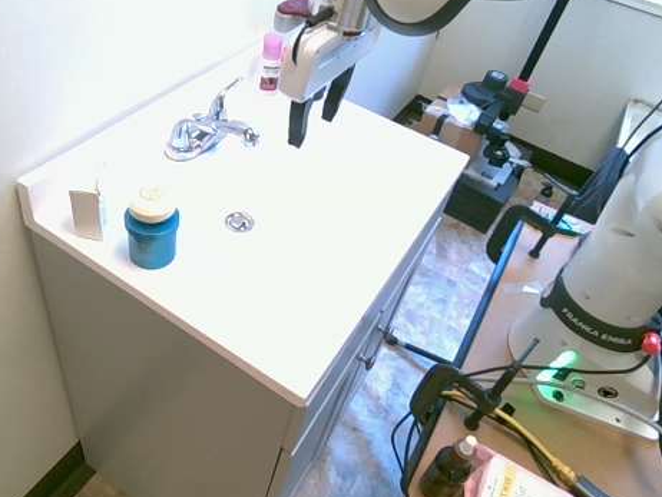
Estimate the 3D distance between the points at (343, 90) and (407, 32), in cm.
25.3
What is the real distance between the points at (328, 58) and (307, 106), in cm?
6.9
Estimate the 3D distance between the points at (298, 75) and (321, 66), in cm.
3.9
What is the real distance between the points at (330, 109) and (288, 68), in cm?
18.4
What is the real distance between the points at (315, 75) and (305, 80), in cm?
2.3
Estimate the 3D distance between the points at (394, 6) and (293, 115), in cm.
24.3
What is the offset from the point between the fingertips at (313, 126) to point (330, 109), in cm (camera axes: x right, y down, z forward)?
2.6, -2.7, 1.6
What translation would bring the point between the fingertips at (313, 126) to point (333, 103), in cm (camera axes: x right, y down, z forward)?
2.9, -3.4, 0.8
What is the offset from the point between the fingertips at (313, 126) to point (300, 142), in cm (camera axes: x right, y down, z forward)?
-2.0, 2.6, -3.7
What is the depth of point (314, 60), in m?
0.639
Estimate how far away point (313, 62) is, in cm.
63.8
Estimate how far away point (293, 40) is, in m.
0.633
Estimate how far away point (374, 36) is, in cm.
76.5
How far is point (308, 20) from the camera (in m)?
0.615
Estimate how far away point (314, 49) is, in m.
0.626
